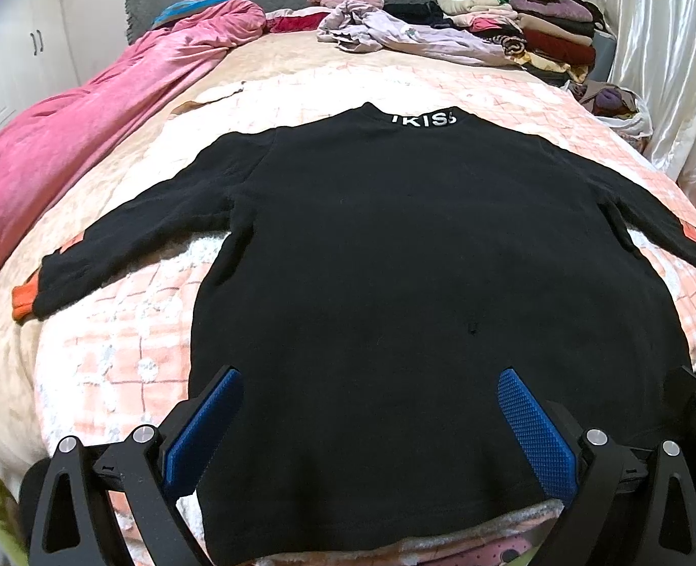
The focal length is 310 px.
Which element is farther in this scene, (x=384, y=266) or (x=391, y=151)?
(x=391, y=151)

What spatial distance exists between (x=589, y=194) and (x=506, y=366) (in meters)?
0.242

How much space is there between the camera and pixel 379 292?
0.204 m

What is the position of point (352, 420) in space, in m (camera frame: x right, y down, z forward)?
(0.001, 0.076, 0.160)

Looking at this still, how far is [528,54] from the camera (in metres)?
1.129

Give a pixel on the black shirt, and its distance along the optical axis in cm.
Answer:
(368, 276), 21.2 cm

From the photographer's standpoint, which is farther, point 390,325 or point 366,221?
point 366,221

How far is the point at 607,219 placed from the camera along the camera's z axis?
248 millimetres

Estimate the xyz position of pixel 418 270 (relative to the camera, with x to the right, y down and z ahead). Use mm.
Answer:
(49, -9, 215)

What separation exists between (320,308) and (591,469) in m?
0.168

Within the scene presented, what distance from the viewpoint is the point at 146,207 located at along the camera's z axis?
0.283m

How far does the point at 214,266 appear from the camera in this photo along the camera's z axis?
0.658 feet

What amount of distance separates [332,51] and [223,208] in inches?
32.59

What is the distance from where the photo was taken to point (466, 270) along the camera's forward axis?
21.6cm

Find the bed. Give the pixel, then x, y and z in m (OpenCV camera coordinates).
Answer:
[114, 367], at (-0.179, 0.063, 0.183)

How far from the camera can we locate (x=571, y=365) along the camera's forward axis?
0.170 m

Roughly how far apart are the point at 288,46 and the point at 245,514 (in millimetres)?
1249

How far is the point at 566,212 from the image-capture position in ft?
0.840

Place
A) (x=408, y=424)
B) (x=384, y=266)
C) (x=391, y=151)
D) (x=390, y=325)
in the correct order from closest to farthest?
1. (x=408, y=424)
2. (x=390, y=325)
3. (x=384, y=266)
4. (x=391, y=151)
